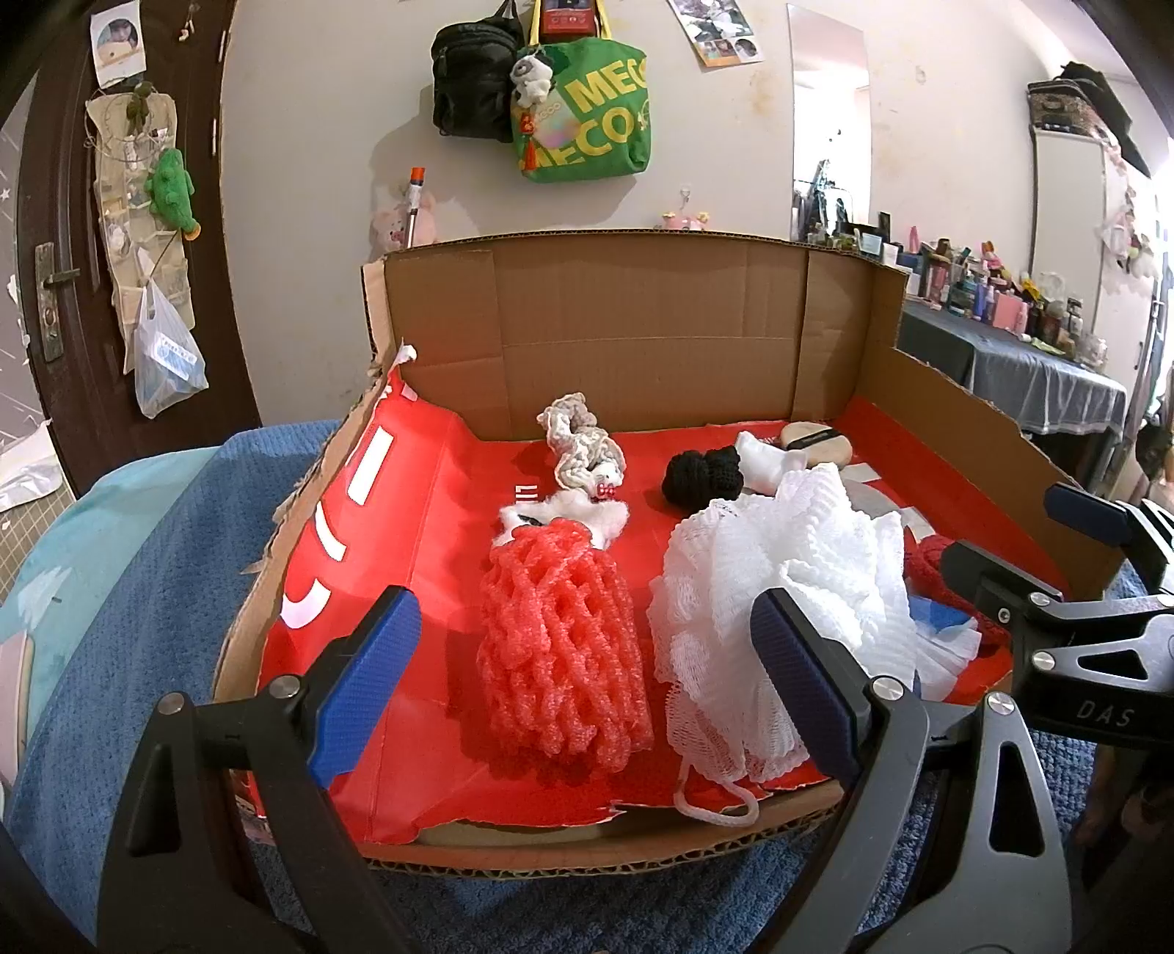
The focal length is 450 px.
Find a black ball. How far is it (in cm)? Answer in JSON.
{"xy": [701, 474], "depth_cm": 22.3}
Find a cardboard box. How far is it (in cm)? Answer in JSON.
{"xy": [646, 338], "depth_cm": 28.7}
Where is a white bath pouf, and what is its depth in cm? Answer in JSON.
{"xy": [789, 580], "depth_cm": 11.2}
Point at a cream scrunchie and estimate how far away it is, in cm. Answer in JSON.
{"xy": [580, 448], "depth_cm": 24.2}
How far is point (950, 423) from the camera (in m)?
0.225
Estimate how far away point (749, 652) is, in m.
0.108
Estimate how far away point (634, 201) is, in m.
1.058
